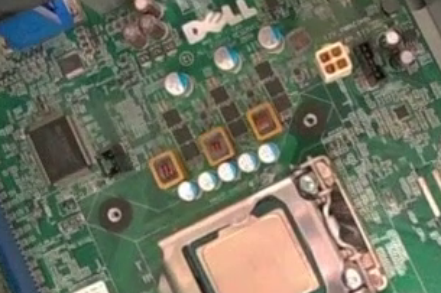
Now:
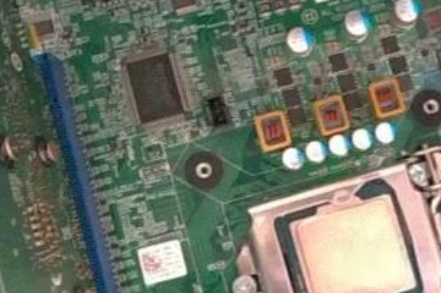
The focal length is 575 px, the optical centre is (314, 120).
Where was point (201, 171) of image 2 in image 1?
[112, 215]
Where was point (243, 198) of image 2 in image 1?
[154, 233]
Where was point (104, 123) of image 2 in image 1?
[20, 188]
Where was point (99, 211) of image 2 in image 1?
[28, 267]
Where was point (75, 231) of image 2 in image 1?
[1, 292]
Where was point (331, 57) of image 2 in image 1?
[212, 91]
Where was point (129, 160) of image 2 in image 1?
[47, 217]
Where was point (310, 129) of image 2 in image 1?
[203, 160]
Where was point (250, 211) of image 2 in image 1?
[160, 244]
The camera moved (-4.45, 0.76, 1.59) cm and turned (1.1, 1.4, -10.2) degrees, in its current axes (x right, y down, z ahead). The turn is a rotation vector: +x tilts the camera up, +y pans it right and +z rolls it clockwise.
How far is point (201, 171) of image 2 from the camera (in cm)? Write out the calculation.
Match in image 1: (112, 215)
Lens distortion: small
With the camera's turn undone = (112, 215) rotated by (-1.1, -1.4, 10.2) degrees = (81, 188)
Disparity in x = 81 - 201 = -120 px
Pixels from centre = 81 - 314 = -233 px
Depth = (focal length * move right - pixels from centre * move ahead) / disparity = (575 * (-4.45) - (-233) * 1.59) / (-120) = (-2558.75 - (-370.47)) / (-120) = -2188.28 / (-120) = 18.2 cm
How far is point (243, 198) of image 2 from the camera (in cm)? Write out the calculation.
Match in image 1: (154, 233)
Lens distortion: small
With the camera's turn undone = (154, 233) rotated by (-1.1, -1.4, 10.2) degrees = (120, 214)
Disparity in x = 120 - 243 = -123 px
Pixels from centre = 120 - 314 = -194 px
Depth = (focal length * move right - pixels from centre * move ahead) / disparity = (575 * (-4.45) - (-194) * 1.59) / (-123) = (-2558.75 - (-308.46)) / (-123) = -2250.29 / (-123) = 18.3 cm
